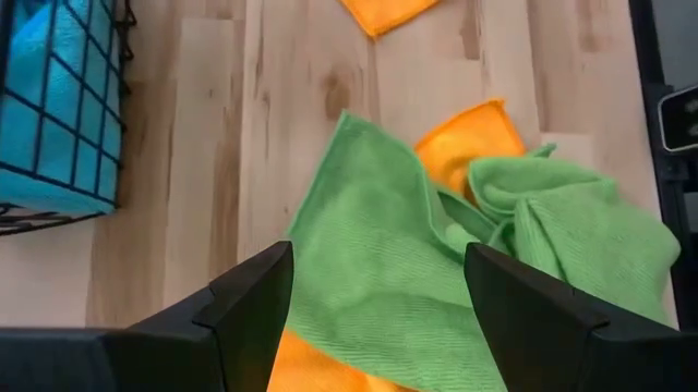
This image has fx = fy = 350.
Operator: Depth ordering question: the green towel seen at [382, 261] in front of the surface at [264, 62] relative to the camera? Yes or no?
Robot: Yes.
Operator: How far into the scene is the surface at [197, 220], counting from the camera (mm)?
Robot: 229 millimeters.
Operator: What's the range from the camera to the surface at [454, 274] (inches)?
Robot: 8.3 inches.
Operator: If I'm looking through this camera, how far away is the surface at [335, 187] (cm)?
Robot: 23.2 centimeters.
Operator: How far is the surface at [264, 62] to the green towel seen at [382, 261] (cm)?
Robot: 16.2 centimeters.
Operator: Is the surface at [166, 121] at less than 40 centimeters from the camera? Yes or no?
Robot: Yes.
